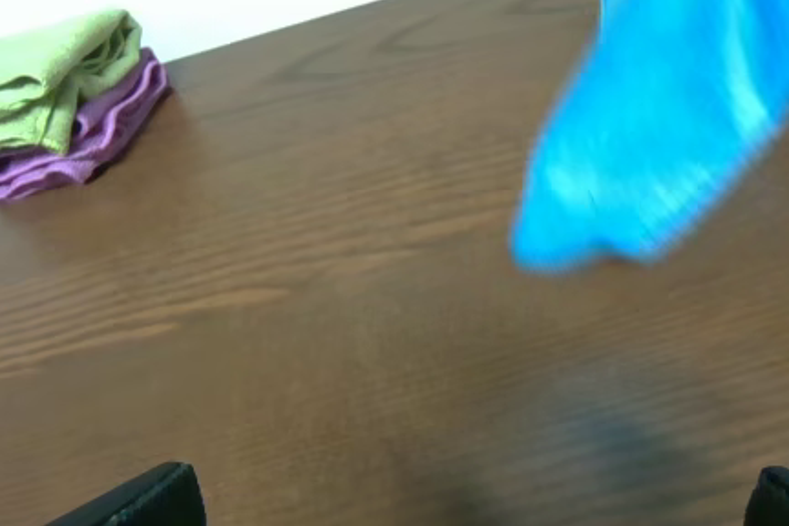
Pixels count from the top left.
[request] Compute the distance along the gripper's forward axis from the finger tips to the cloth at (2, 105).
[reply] 307 millimetres
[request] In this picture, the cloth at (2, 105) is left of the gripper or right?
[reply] Left
